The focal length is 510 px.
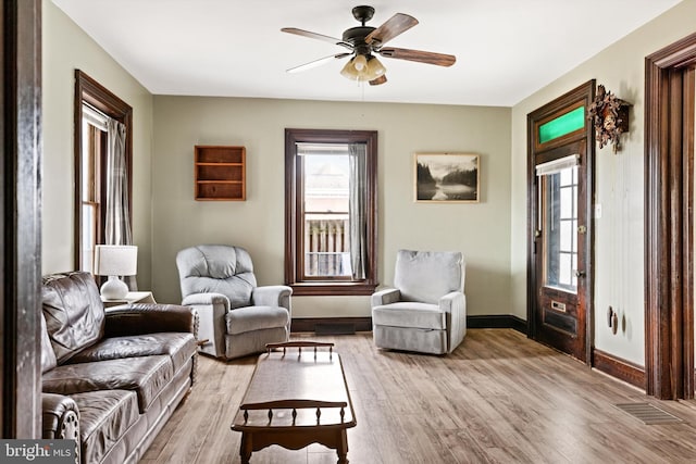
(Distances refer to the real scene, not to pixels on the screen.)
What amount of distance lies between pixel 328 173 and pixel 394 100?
3.69 feet

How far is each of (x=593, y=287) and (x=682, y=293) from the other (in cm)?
88

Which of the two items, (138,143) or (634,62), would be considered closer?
(634,62)

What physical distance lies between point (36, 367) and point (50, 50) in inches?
127

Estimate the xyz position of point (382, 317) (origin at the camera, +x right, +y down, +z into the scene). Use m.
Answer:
(0.33, 0.83, 4.93)

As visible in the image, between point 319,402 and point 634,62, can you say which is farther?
point 634,62

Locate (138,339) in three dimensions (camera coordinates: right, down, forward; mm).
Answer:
(-1313, 675, 3217)

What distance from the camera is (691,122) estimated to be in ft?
11.6

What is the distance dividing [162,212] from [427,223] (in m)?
3.01

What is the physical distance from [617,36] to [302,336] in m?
4.09

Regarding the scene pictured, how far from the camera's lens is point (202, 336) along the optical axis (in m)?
4.63

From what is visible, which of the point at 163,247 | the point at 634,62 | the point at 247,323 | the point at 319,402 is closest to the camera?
the point at 319,402

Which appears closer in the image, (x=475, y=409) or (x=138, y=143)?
(x=475, y=409)

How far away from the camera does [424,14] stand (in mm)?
3607

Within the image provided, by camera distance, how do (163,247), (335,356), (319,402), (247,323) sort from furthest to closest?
(163,247) > (247,323) > (335,356) > (319,402)

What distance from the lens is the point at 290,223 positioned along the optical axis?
5.85 m

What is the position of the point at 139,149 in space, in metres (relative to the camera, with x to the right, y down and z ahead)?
(-2.13, -0.85, 5.25)

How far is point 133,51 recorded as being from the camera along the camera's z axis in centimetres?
433

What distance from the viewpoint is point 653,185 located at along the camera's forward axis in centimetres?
362

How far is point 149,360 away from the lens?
2.79 metres

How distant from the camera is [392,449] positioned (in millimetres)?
2713

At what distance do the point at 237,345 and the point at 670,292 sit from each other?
3436mm

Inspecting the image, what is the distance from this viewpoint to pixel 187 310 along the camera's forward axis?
363 cm
